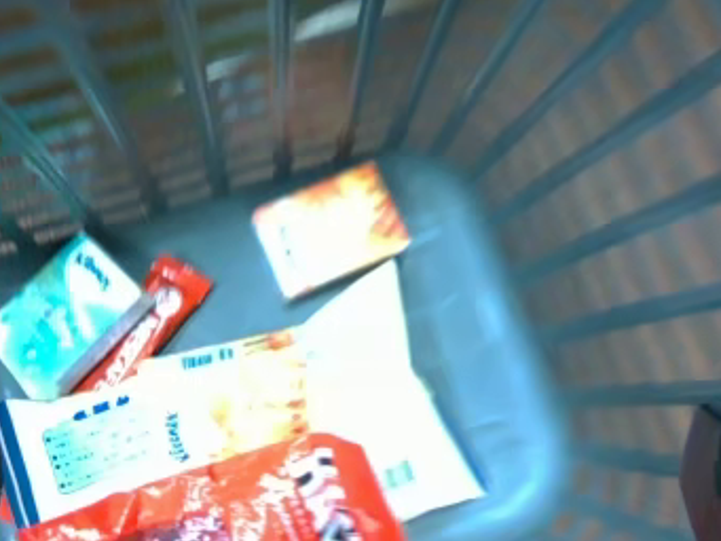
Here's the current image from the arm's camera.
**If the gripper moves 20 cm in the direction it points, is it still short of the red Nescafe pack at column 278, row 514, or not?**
Nope

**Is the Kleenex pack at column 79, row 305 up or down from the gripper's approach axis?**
Down

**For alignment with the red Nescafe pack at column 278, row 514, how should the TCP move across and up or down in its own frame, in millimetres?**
Left by 28 mm, down by 193 mm

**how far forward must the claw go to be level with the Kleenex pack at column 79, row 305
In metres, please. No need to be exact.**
Roughly 0.22 m

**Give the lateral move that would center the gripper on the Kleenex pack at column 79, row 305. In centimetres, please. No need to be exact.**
Left by 13 cm

